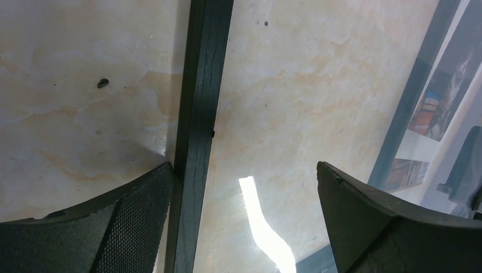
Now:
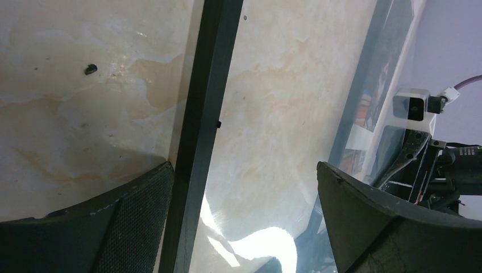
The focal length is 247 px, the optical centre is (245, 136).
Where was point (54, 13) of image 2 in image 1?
[68, 36]
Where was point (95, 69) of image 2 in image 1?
[106, 82]
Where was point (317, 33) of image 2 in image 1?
[360, 32]
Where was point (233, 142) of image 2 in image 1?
[253, 149]
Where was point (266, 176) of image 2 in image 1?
[293, 183]
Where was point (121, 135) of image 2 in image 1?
[133, 141]
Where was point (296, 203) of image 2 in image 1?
hidden
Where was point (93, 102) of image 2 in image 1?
[106, 112]
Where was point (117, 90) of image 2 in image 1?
[129, 100]
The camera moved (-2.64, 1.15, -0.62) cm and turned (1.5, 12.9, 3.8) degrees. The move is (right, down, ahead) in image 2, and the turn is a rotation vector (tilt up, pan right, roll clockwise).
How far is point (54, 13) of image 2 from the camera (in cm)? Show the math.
Same point in image 1: (68, 36)
Lens distortion: small
With the camera's turn undone = (68, 36) rotated by (-1.5, -12.9, -3.8) degrees = (-40, 38)
Parallax in x = -40 − 54 = -94 px
Pixels from centre = -40 − 245 = -285 px
Depth = (focal length × move right − pixels from centre × move ahead) ÷ parallax = (247 × (-2.64) − (-285) × (-0.62)) ÷ (-94) = (-652.08 − 176.7) ÷ (-94) = -828.78 ÷ (-94) = 8.8 cm
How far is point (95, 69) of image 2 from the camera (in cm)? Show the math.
Same point in image 1: (106, 82)
Lens distortion: small
With the camera's turn undone = (106, 82) rotated by (-1.5, -12.9, -3.8) degrees = (18, 93)
Parallax in x = 18 − 95 = -77 px
Pixels from centre = 18 − 245 = -227 px
Depth = (focal length × move right − pixels from centre × move ahead) ÷ parallax = (247 × (-2.64) − (-227) × (-0.62)) ÷ (-77) = (-652.08 − 140.74) ÷ (-77) = -792.82 ÷ (-77) = 10.3 cm
